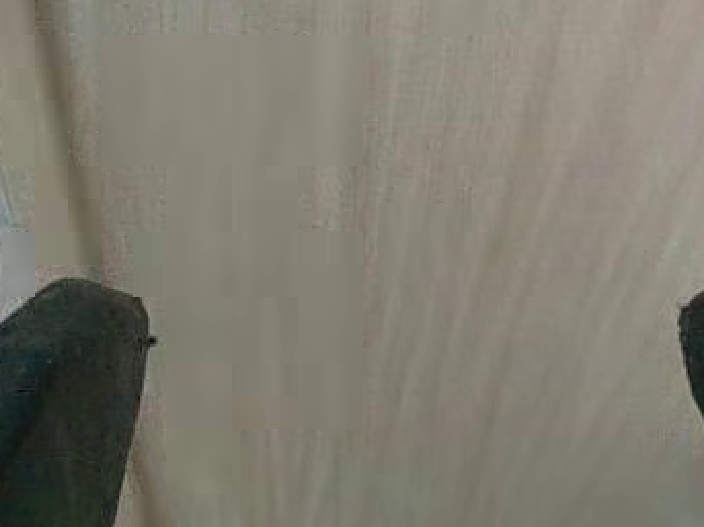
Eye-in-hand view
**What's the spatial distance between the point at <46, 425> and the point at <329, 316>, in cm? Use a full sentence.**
In the real scene, the point at <46, 425> and the point at <329, 316> are separated by 16.8 cm, point to point.

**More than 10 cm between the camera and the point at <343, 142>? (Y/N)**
Y

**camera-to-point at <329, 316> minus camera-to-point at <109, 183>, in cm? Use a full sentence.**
From the viewpoint, the point at <329, 316> is farther than the point at <109, 183> by approximately 4.2 cm.

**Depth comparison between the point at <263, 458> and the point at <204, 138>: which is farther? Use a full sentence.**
From the camera's viewpoint, the farther of the point at <263, 458> and the point at <204, 138> is the point at <263, 458>.

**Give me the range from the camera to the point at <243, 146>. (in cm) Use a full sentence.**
Looking through the camera, the point at <243, 146> is about 19.1 cm away.

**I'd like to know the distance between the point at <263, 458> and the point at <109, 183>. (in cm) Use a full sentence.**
From the point at <263, 458> to the point at <109, 183> it is 12.9 cm.

